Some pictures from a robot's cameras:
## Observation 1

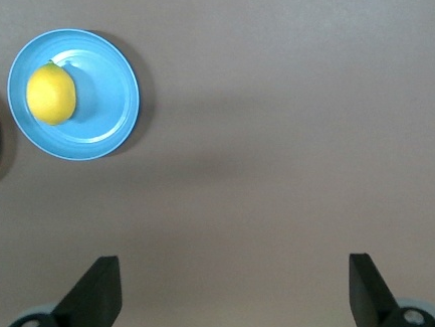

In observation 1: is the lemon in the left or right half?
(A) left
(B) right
(A)

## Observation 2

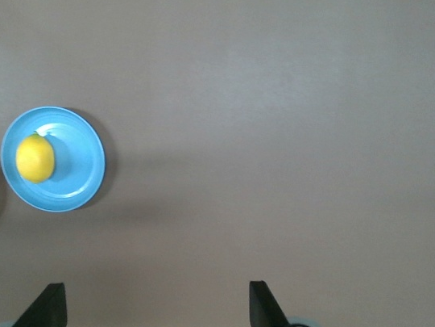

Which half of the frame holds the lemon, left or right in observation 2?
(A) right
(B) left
(B)

